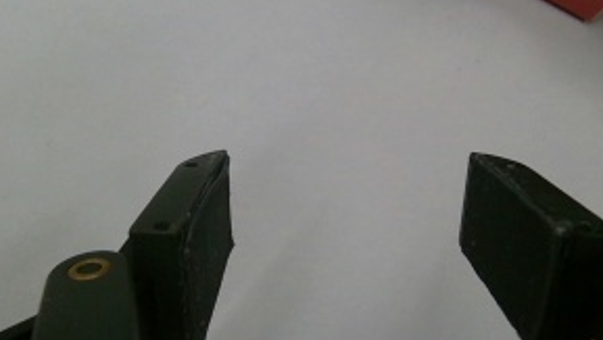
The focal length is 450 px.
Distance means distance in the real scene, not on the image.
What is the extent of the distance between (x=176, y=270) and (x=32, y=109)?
14.5cm

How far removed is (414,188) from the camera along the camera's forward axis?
0.196 m

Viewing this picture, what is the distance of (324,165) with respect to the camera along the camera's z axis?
0.632 ft

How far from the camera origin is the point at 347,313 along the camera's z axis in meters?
0.168

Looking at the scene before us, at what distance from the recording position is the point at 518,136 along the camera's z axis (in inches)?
8.58

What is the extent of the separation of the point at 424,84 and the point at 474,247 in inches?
5.26

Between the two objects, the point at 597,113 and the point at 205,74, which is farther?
the point at 597,113

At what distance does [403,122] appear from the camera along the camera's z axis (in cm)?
21.0

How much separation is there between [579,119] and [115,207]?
222 millimetres

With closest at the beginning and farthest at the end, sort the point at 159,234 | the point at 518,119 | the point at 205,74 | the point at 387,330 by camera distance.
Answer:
1. the point at 159,234
2. the point at 387,330
3. the point at 205,74
4. the point at 518,119

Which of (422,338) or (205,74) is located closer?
(422,338)

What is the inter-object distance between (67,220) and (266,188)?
0.074 meters

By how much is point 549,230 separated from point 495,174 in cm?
2.1

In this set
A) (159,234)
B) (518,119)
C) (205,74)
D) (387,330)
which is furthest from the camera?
(518,119)

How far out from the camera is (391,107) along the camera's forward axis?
212mm

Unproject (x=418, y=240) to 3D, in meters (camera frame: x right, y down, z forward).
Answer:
(0.048, 0.029, 0.186)

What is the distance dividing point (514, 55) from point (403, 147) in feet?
0.298

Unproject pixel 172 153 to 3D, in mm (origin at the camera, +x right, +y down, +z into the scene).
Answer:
(-52, -7, 182)

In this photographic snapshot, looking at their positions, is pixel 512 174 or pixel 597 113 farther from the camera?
pixel 597 113

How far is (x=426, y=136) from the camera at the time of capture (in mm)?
208

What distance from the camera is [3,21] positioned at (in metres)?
0.195

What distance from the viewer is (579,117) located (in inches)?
9.04

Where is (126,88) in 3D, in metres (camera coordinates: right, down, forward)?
(-0.074, -0.034, 0.191)
